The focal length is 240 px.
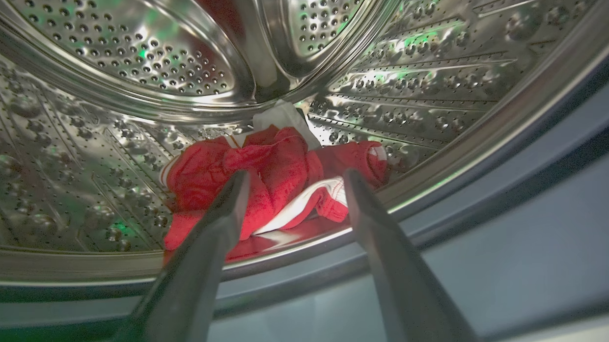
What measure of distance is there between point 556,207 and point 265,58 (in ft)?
1.252

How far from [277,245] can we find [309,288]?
0.041 metres

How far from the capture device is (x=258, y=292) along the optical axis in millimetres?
182

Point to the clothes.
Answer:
(273, 179)

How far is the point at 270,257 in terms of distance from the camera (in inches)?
7.71

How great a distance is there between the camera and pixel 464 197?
0.525 feet

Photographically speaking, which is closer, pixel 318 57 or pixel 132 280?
pixel 132 280

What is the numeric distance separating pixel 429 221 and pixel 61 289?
233mm

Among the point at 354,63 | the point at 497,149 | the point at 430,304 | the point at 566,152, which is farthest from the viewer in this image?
the point at 354,63

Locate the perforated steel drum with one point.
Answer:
(134, 56)

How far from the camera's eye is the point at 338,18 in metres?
0.363

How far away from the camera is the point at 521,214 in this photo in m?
0.132

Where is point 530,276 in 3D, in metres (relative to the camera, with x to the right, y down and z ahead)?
(0.118, 0.055, 0.124)

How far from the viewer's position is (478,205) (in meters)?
0.154

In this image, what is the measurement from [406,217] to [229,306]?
0.145 m

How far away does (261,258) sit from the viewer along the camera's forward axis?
0.638ft

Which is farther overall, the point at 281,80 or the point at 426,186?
the point at 281,80

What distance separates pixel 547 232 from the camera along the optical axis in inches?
4.74

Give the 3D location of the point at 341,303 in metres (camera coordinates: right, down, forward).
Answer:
(0.026, 0.095, 0.175)
